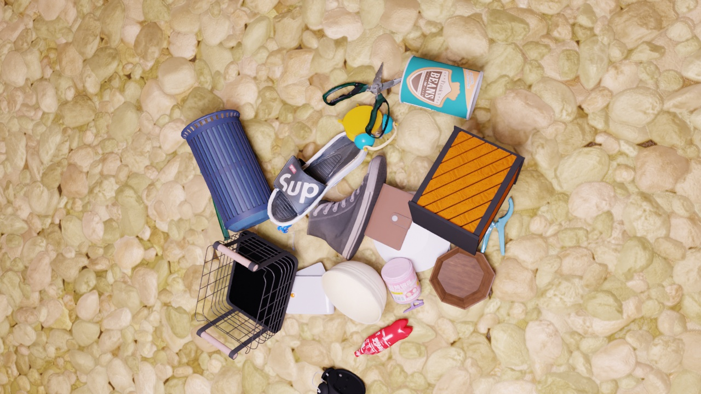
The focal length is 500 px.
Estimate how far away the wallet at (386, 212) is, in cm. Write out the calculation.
Opposite edges: (402, 190), (381, 243)
True span parallel to the image plane ≈ 11.9 cm
Span in pixels = √((402 − 381)² + (243 − 190)²) = 57 px
Distance = focal length × true span ÷ span in pixels = 500 × 11.9 ÷ 57 = 104.4 cm
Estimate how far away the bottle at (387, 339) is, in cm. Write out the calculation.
Opposite edges: (354, 355), (408, 325)
True span parallel to the image plane ≈ 13.5 cm
Span in pixels = √((408 − 354)² + (355 − 325)²) = 62 px
Distance = focal length × true span ÷ span in pixels = 500 × 13.5 ÷ 62 = 108.9 cm
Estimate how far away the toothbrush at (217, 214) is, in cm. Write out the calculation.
Opposite edges: (206, 176), (227, 240)
True span parallel to the image plane ≈ 16.2 cm
Span in pixels = √((227 − 206)² + (240 − 176)²) = 67 px
Distance = focal length × true span ÷ span in pixels = 500 × 16.2 ÷ 67 = 120.9 cm
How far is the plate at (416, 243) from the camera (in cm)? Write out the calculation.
Opposite edges: (373, 240), (428, 269)
True span parallel to the image plane ≈ 13.2 cm
Span in pixels = √((428 − 373)² + (269 − 240)²) = 62 px
Distance = focal length × true span ÷ span in pixels = 500 × 13.2 ÷ 62 = 106.5 cm
